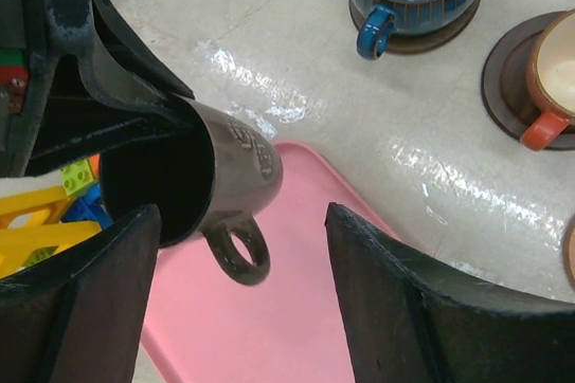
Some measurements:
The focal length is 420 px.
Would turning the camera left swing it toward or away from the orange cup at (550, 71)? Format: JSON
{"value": "away from"}
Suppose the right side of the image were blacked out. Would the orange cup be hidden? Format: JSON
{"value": "yes"}
